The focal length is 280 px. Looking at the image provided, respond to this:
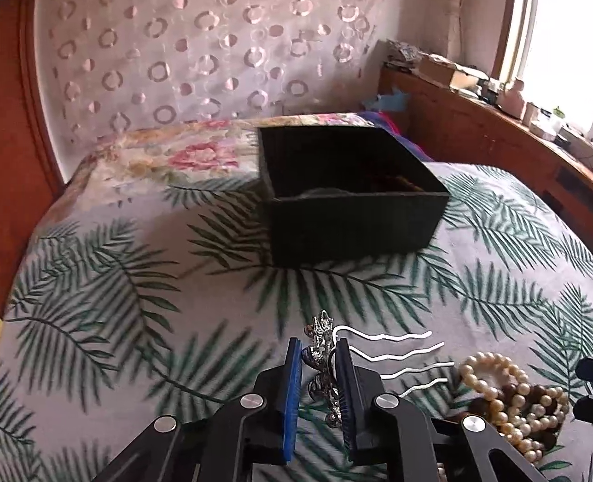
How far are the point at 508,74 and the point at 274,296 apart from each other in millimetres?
2141

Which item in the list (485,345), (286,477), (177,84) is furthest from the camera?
(177,84)

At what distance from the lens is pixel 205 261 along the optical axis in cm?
20.0

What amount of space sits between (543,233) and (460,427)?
336 millimetres

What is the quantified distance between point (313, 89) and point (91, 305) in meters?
2.064

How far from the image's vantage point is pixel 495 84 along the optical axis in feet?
4.137

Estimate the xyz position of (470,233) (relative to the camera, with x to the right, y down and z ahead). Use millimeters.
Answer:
(167, -12, 237)

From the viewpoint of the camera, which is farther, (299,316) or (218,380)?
(299,316)

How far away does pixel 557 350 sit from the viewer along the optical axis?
0.140m

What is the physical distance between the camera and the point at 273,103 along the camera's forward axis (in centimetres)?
187.9

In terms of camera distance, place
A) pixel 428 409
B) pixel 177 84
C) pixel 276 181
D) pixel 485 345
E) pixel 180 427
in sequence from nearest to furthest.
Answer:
pixel 180 427 → pixel 428 409 → pixel 485 345 → pixel 276 181 → pixel 177 84

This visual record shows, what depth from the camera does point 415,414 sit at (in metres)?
0.062

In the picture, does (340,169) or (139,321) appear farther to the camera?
(340,169)

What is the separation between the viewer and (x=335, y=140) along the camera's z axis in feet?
0.862

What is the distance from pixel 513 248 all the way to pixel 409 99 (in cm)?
180.8

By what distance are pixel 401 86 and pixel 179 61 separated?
1.505 metres

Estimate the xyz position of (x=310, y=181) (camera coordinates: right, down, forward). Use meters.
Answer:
(0.013, -0.059, 0.275)

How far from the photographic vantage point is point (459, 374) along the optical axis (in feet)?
0.447

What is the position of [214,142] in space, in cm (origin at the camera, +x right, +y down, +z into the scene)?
(-33.3, -40.7, 107.2)

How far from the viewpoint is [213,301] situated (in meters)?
0.175

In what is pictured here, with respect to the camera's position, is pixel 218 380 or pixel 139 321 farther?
pixel 139 321

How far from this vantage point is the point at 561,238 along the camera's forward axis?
0.818 ft
